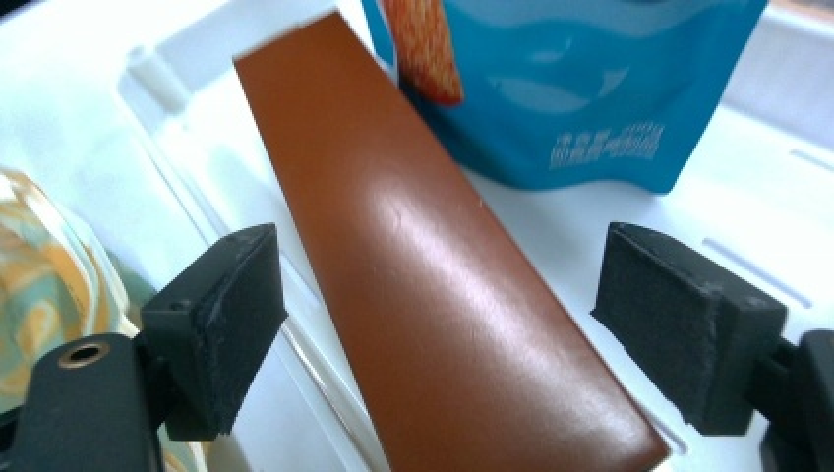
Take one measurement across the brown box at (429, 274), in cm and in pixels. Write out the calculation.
Real span ≈ 4.9 cm
Endpoints: (341, 341), (498, 223)
Span in the image = sqrt((498 - 341)^2 + (341 - 223)^2) = 196 px
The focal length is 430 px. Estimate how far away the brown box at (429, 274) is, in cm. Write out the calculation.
Distance from the camera = focal length * real span / span in the image = 430 * 4.9 / 196 = 10.8 cm
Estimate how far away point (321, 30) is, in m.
0.170
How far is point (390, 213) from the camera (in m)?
0.118
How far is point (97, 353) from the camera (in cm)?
6.1
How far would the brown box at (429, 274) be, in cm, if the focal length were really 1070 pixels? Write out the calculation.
Distance from the camera = focal length * real span / span in the image = 1070 * 4.9 / 196 = 26.8 cm
